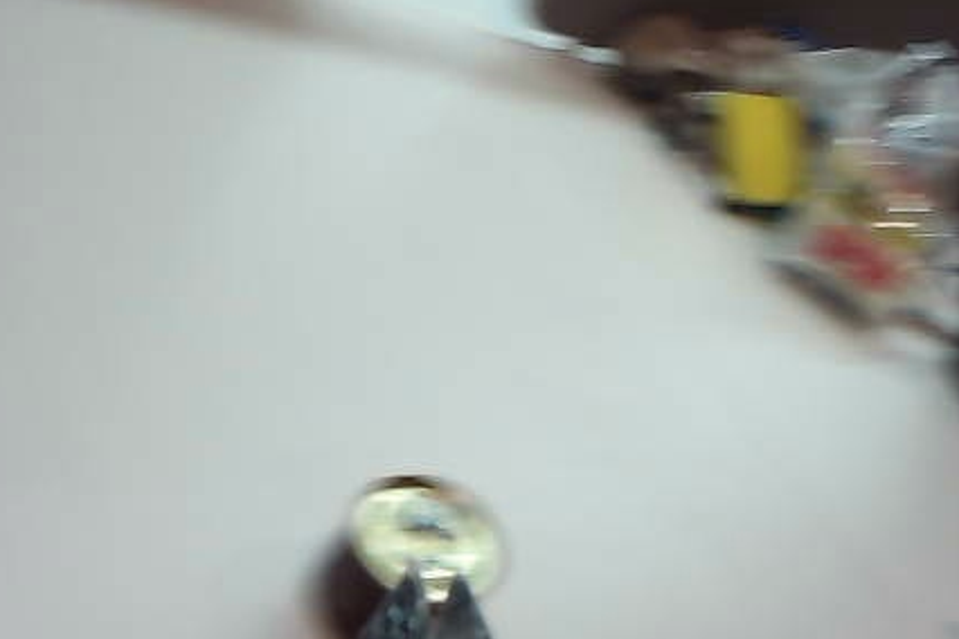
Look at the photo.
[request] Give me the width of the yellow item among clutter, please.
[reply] 8.4 cm
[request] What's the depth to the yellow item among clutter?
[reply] 93.4 cm
